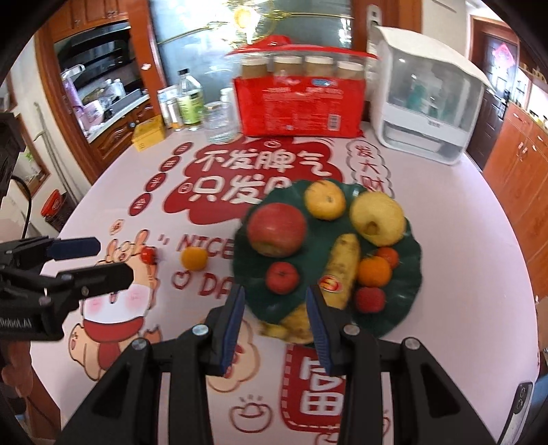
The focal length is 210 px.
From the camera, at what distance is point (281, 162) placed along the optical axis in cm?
38.9

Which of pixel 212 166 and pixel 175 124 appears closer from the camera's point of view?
pixel 212 166

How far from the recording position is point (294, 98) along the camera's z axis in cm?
36.5

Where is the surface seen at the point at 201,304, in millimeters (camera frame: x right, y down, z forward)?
(-89, 84, 234)

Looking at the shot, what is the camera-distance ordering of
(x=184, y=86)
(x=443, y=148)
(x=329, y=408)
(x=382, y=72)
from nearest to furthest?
(x=329, y=408) → (x=382, y=72) → (x=443, y=148) → (x=184, y=86)

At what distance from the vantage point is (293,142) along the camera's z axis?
0.433 metres

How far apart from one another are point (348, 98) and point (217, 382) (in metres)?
0.526

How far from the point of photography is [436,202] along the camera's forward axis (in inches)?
12.02

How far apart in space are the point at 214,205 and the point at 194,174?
0.388 feet

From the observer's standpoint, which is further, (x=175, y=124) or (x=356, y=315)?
(x=175, y=124)

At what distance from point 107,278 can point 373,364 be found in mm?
144

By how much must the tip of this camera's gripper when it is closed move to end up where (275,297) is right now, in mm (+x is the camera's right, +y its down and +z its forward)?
(0, 30, 88)

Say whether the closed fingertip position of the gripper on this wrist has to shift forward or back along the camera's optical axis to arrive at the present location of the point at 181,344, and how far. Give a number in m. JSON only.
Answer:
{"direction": "back", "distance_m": 0.062}

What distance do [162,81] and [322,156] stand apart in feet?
1.960

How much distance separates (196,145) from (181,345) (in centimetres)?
51.6

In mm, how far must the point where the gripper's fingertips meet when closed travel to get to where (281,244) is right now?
95

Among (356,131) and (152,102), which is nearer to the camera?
(356,131)

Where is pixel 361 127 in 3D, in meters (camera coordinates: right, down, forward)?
(0.234, -0.290, 0.475)

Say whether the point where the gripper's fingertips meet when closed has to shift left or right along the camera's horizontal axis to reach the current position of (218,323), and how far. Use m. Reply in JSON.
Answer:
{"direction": "left", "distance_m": 0.026}

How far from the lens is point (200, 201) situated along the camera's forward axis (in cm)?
34.1

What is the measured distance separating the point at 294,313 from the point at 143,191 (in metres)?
0.399

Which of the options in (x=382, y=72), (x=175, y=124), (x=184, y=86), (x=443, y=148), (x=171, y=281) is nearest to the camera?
(x=171, y=281)

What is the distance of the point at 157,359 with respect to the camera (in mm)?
62

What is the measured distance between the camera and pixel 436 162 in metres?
0.381

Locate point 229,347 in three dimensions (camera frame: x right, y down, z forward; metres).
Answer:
(-0.019, 0.047, 0.078)

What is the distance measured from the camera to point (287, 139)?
44.7 cm

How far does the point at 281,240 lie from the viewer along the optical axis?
21.8 centimetres
